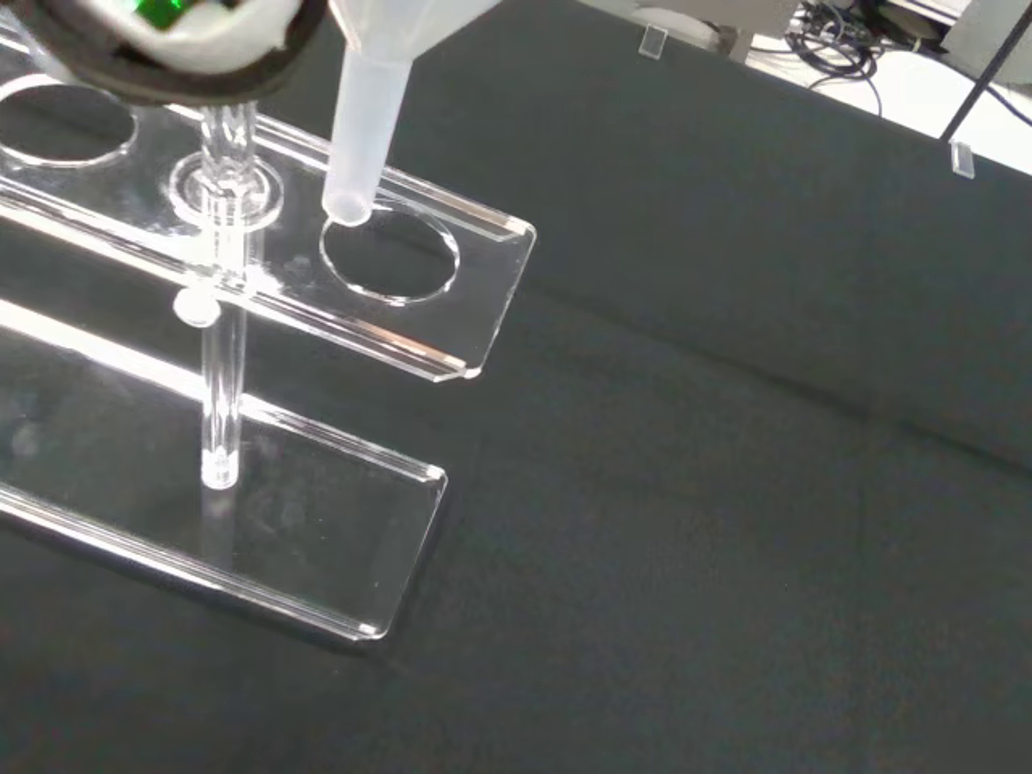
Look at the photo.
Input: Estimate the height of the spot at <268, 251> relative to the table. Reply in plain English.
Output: It's 0.183 meters up.
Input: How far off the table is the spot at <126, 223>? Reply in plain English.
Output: Its height is 0.183 meters.
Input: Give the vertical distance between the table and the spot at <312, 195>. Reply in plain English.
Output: It's 0.187 meters up.
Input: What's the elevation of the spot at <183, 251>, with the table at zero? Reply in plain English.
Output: It's 0.183 meters up.
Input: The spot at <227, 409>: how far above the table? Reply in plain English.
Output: Its height is 0.067 meters.
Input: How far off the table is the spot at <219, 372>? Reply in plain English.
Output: It's 0.093 meters up.
